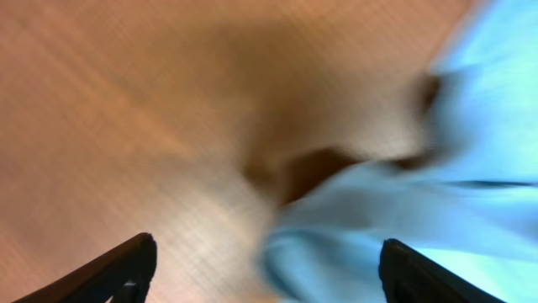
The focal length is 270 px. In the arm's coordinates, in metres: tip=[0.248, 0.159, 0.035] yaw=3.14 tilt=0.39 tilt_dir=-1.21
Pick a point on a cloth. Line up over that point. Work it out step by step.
Cloth: at (455, 207)
Spot straight below the gripper: (280, 209)
Error right in the image ≈ 0.082 m
Error up in the image ≈ 0.006 m
Image right, in the arm's axes = (cos(yaw), sin(yaw)) = (cos(3.14), sin(3.14)) = (-1.000, 0.002)
Image up, in the arm's axes = (-sin(yaw), cos(yaw)) = (-0.002, -1.000)
Move = error right × image right + error up × image up = 0.082 × (-1.000, 0.002) + 0.006 × (-0.002, -1.000) = (-0.082, -0.006) m
Target = tip + move = (0.248, 0.159) + (-0.082, -0.006) = (0.166, 0.153) m
Length of the move = √((-0.082)² + (-0.006)²) = 0.082 m
Lined up already (within 0.02 m)? 0.082 ≥ 0.02, so no
